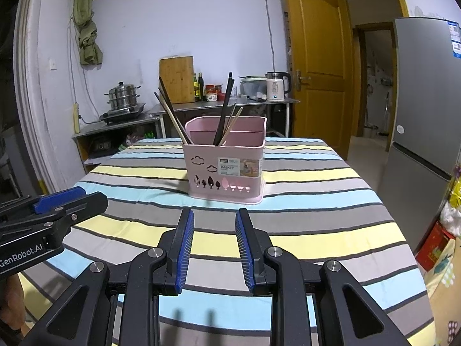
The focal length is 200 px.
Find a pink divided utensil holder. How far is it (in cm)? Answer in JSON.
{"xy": [227, 172], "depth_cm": 33.8}
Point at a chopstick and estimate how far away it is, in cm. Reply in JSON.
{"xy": [181, 136], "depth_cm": 33.2}
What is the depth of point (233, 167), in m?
0.33
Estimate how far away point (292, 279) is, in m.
0.06
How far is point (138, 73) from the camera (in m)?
1.58
